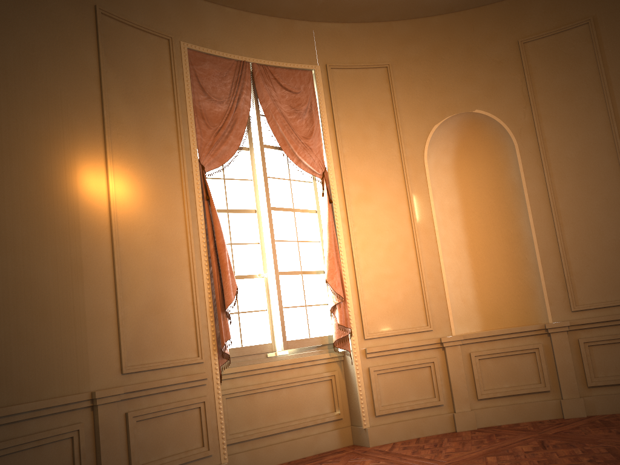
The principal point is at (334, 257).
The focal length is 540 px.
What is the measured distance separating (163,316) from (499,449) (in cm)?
279

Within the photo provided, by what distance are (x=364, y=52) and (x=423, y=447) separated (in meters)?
3.95

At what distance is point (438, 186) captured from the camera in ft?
19.1

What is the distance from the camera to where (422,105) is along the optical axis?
18.4 feet

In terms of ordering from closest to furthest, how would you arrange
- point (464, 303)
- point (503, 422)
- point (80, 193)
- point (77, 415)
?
point (77, 415) → point (80, 193) → point (503, 422) → point (464, 303)

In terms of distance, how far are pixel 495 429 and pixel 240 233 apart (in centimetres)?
297

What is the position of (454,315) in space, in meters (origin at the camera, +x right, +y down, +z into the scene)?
(1.23, 0.60, 5.51)

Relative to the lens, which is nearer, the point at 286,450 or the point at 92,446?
the point at 92,446

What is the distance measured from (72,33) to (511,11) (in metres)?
4.22

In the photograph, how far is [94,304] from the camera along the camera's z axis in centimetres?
365

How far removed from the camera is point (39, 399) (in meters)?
3.19

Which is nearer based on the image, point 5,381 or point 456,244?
point 5,381

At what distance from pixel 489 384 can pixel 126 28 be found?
14.8ft

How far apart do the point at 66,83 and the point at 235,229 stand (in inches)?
70.9

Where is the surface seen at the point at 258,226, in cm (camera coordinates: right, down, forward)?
(-72, -29, 506)

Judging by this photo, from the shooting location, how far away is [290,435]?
484cm

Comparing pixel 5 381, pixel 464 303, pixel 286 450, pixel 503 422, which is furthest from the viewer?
pixel 464 303

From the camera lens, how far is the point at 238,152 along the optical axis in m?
4.90

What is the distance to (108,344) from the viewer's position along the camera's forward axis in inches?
145

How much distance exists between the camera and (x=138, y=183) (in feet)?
13.6

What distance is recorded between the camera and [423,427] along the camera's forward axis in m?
5.05

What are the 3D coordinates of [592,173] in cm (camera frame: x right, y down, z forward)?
(249, -81, 519)

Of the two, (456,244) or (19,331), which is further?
(456,244)
